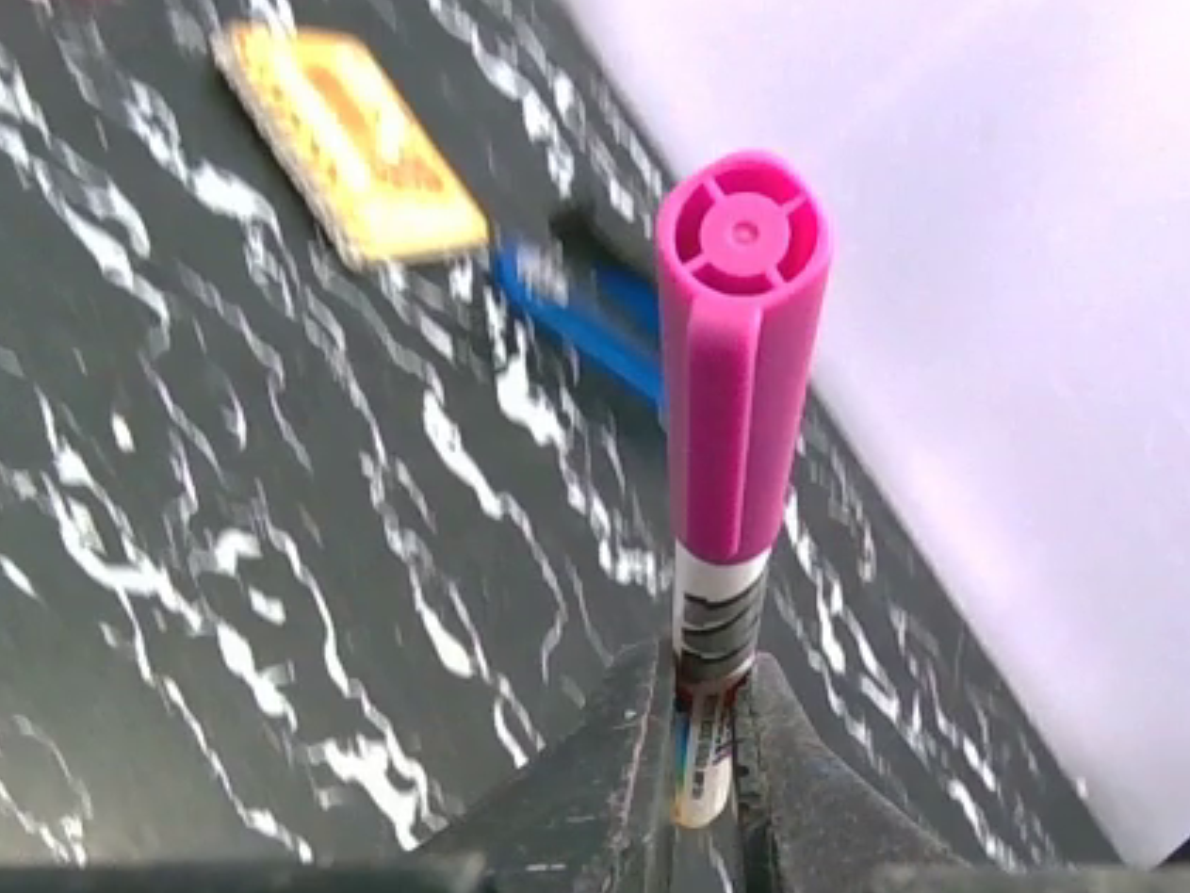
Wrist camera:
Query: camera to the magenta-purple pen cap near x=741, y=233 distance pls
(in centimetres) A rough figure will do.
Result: About 8 centimetres
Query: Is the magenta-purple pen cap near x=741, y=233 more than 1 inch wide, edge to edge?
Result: No
